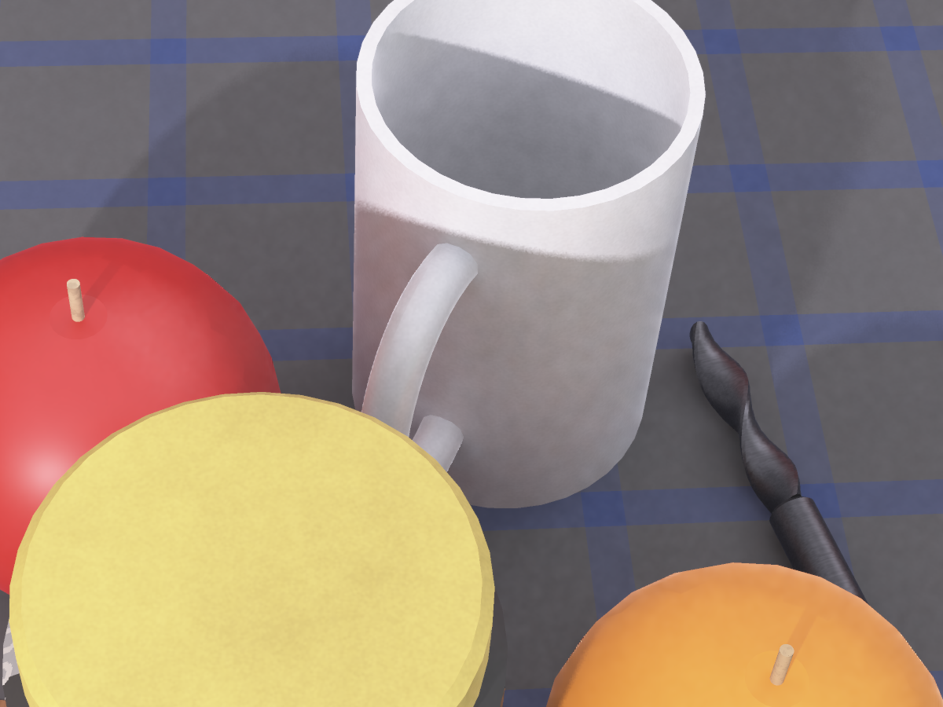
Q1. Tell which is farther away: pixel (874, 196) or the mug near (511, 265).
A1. pixel (874, 196)

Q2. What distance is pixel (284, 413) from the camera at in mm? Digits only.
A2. 338

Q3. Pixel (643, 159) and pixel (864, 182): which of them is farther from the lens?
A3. pixel (864, 182)

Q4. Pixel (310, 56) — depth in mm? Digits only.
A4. 560

